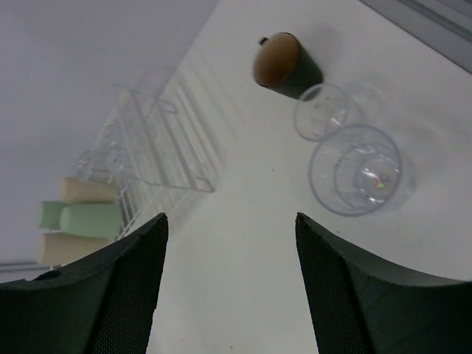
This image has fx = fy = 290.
Input: To reach the green tumbler at column 87, row 220 in this image, which way should the dark brown cup at column 285, row 69 go vertically?
a. up b. down
Output: b
Input: Along the camera's axes, how far is it from the dish rack at column 167, row 158 to the green tumbler at column 87, row 220 in each of left/right, up/down and forward/back?
a. right 165 mm; down 128 mm; back 10 mm b. left 165 mm; up 128 mm; back 10 mm c. right 165 mm; up 128 mm; back 10 mm d. left 165 mm; down 128 mm; back 10 mm
Output: d
Input: Given that the green tumbler at column 87, row 220 won't move, must the dark brown cup at column 285, row 69 go left or right to reach it?
a. right b. left
Output: b
Input: The green tumbler at column 87, row 220 stays put while the dark brown cup at column 285, row 69 is moved to it. Is that move closer to the camera or farther from the camera?
a. closer b. farther
Output: b
Input: Hey, can you tell me if the green tumbler at column 87, row 220 is wider than 160 mm?
a. No b. Yes
Output: a
